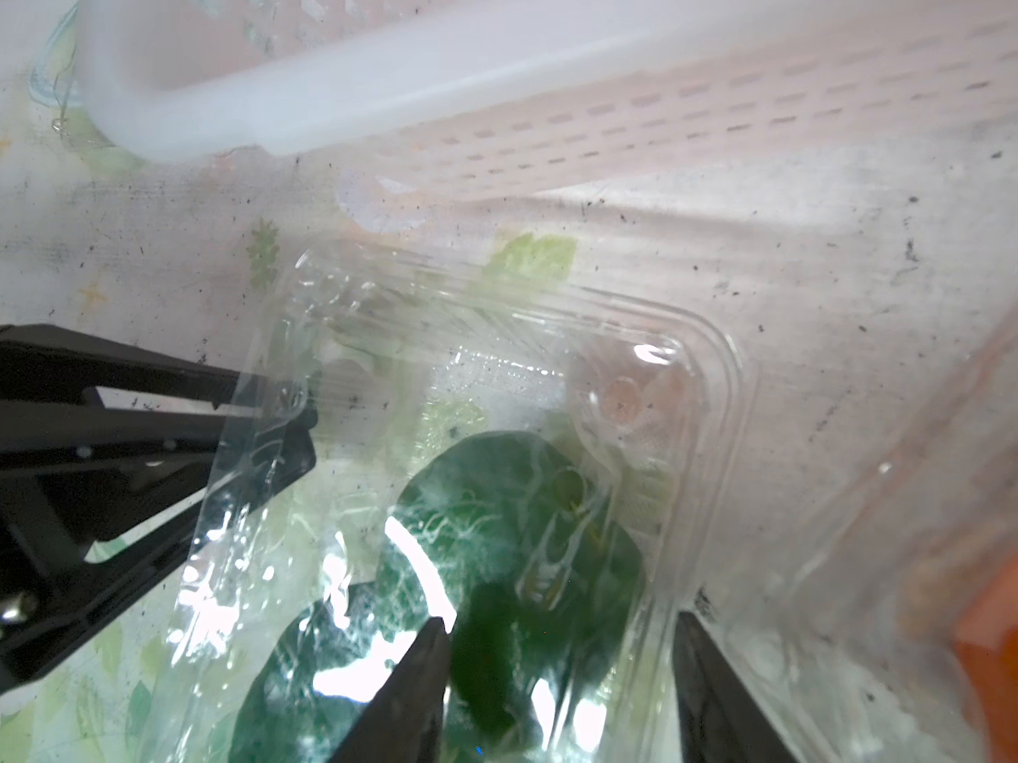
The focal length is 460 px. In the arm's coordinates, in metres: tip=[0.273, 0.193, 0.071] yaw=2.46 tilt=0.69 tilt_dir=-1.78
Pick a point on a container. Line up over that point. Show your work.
Container: pixel (498, 69)
Spot straight below the gripper: (584, 606)
Offset right in the image ≈ 0.000 m
Offset up in the image ≈ 0.093 m
Image right, in the arm's axes = (cos(yaw), sin(yaw)) = (cos(2.46), sin(2.46)) = (-0.777, 0.630)
Image up, in the arm's axes = (-sin(yaw), cos(yaw)) = (-0.630, -0.777)
Move = offset right × image right + offset up × image up = 0.000 × (-0.777, 0.630) + 0.093 × (-0.630, -0.777) = (-0.059, -0.072) m
New position = tip + move = (0.273, 0.193) + (-0.059, -0.072) = (0.214, 0.121) m
Distance to move = √((-0.059)² + (-0.072)²) = 0.093 m
Lined up already (within 0.02 m)? 0.093 ≥ 0.02, so no
